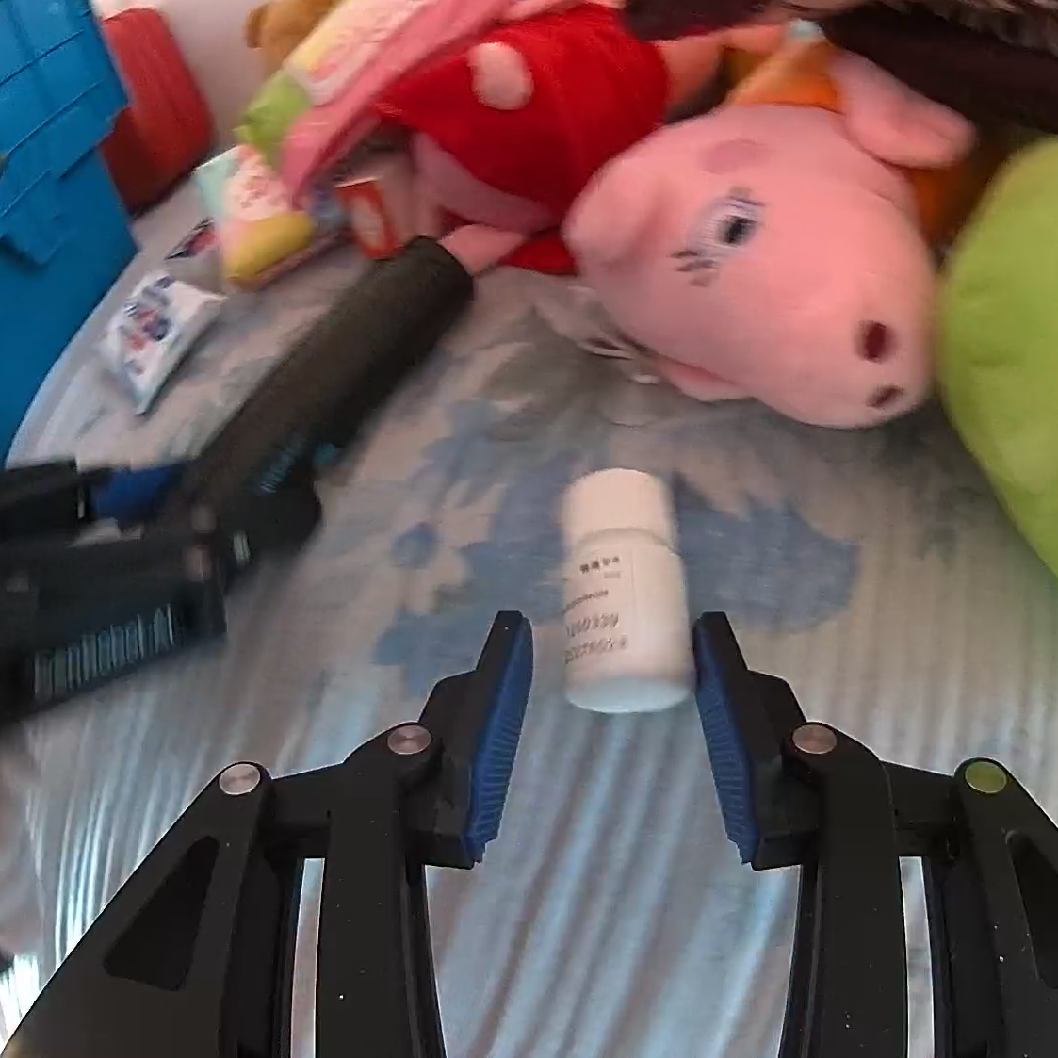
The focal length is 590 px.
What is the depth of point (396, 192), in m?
0.208
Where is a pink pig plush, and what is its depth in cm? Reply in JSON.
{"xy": [774, 286], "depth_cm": 11.1}
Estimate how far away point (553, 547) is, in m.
0.154
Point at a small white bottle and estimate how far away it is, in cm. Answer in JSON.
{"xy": [624, 588], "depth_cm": 11.5}
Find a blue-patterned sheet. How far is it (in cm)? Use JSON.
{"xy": [623, 886], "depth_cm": 10.2}
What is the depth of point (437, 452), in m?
0.179
